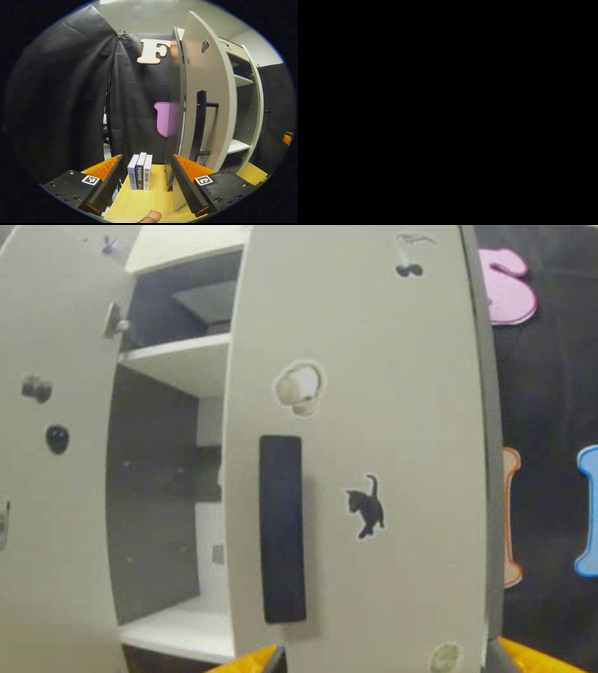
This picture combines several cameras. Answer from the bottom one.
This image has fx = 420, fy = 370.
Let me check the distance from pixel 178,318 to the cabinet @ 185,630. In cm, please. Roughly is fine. Approximately 57 centimeters.
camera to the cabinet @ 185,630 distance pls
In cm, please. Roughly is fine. Approximately 52 centimeters.
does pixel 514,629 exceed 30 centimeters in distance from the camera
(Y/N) Y.
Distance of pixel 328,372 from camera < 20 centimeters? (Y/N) N.
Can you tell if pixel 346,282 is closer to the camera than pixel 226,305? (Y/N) Y.
